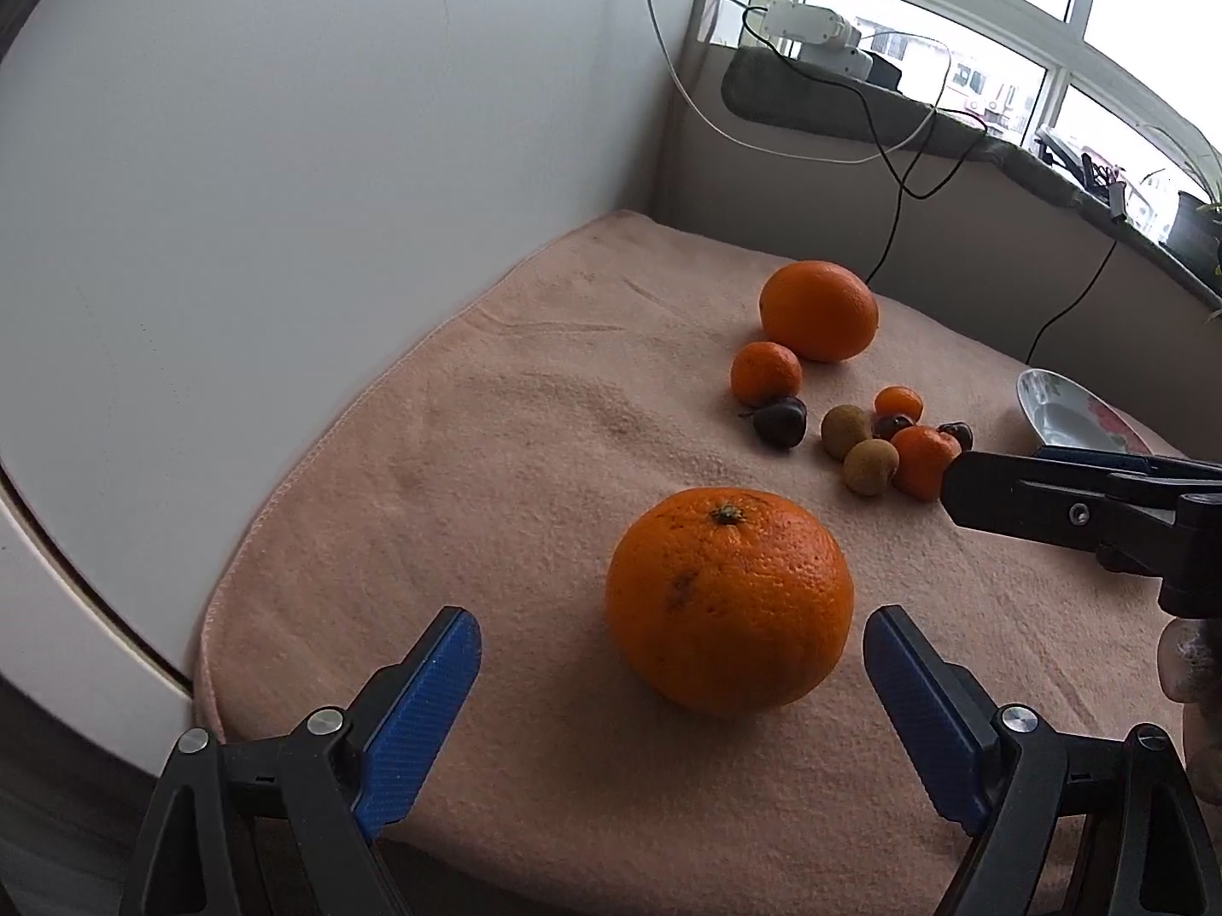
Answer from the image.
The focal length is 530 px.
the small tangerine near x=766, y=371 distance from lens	25.6 cm
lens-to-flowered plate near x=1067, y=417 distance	33.2 cm
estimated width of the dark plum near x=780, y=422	2.7 cm
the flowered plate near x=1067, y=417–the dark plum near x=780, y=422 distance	28.0 cm
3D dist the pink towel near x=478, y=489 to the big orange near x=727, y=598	11.6 cm
